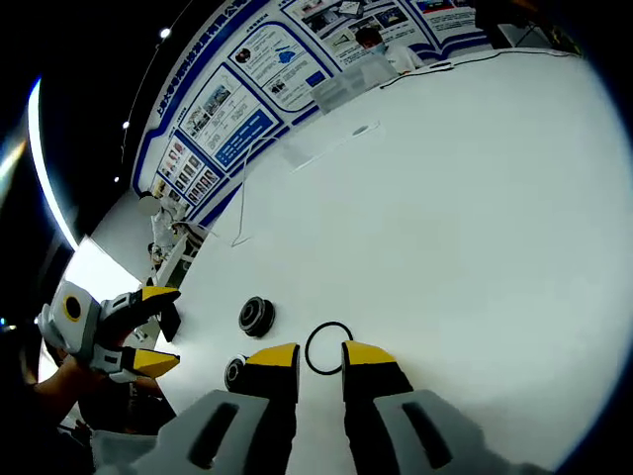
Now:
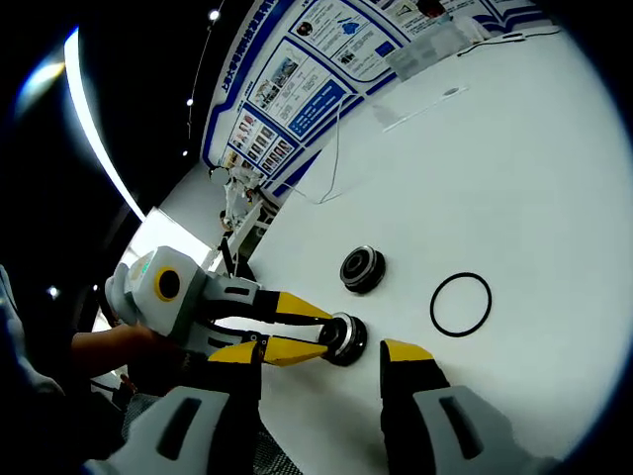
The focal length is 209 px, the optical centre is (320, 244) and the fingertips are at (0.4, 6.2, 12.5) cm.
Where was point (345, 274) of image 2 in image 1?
[242, 322]
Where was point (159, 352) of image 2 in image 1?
[101, 388]
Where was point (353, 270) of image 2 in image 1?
[247, 318]
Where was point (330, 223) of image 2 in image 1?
[237, 269]
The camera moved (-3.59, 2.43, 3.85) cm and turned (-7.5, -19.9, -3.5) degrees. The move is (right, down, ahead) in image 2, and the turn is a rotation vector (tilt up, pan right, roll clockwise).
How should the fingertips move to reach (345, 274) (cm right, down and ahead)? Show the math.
In image 1: (242, 322)
Lens distortion: too large to triangulate
Depth ~ 19.6 cm
Right of the camera = (x - centre x) * depth / focal length = (345 - 320) * 19.6 / 209 = 2.3 cm
Down from the camera = (y - centre y) * depth / focal length = (274 - 244) * 19.6 / 209 = 2.8 cm
From the fingertips = (right, down, depth) - fingertips = (2.3, 2.8, 19.6) - (0.4, 6.2, 12.5) = (1.9, -3.4, 7.1) cm
Between the fingers? no
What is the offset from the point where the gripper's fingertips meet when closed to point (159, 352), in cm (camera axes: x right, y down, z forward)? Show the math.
In image 1: (101, 388)
Lens distortion: too large to triangulate
Depth ~ 13.2 cm
Right of the camera ~ -15.0 cm
Down from the camera ~ 10.1 cm
From the fingertips = (right, down, depth) - fingertips = (-15.0, 10.1, 13.2) - (0.4, 6.2, 12.5) = (-15.4, 3.9, 0.7) cm
Between the fingers? no
